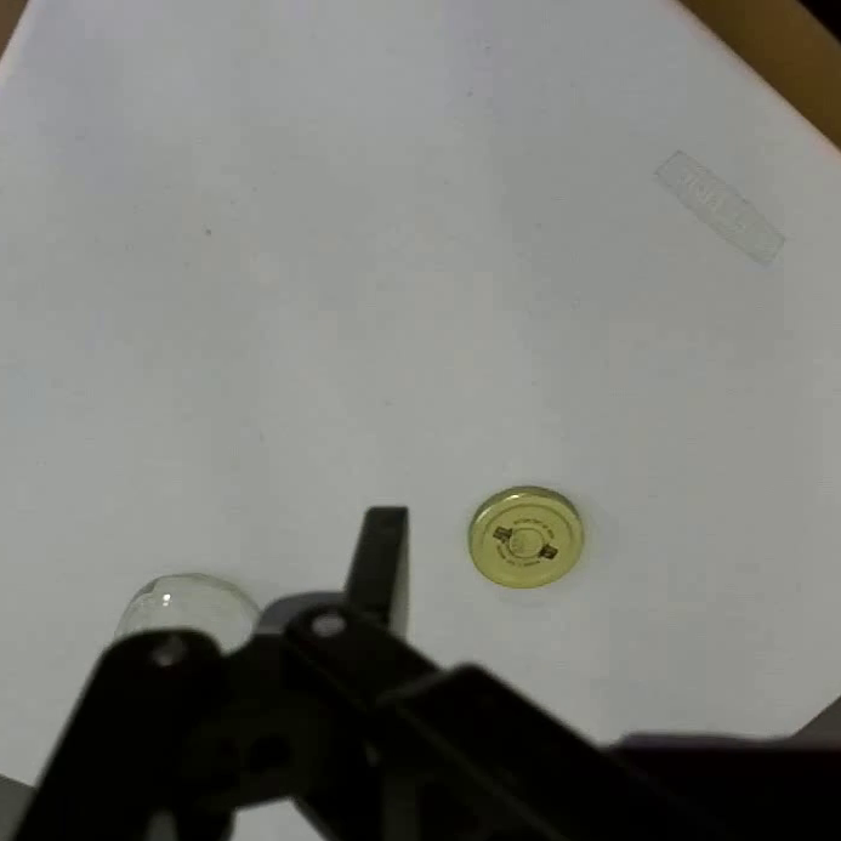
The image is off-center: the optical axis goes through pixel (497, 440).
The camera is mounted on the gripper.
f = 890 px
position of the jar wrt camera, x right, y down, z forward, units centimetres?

(-17.6, 9.3, 51.5)

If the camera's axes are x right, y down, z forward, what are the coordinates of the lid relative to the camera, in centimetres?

(1.8, 5.6, 52.3)

